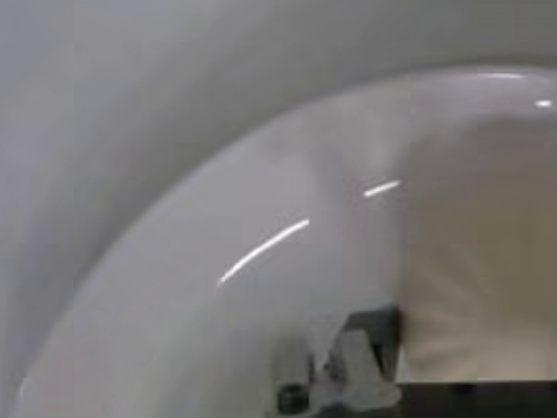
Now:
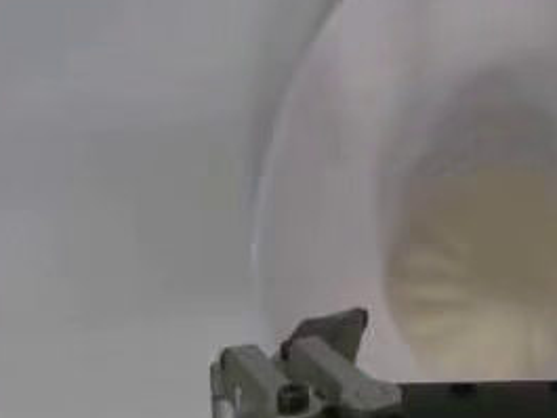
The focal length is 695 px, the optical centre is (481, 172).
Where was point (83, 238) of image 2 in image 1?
out of view
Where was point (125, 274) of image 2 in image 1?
out of view
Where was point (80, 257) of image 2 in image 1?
out of view
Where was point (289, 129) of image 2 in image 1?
out of view
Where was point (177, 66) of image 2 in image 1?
out of view
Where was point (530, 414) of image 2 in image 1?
on the gripper
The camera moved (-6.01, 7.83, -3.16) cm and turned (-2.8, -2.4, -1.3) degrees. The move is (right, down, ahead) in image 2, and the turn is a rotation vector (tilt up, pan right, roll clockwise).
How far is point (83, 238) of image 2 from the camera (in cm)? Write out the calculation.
Match in image 1: out of view, so can't triangulate
Depth by eye ≈ 27.3 cm
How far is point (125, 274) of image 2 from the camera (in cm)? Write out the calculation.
Match in image 1: out of view, so can't triangulate
Depth by eye ≈ 27.5 cm
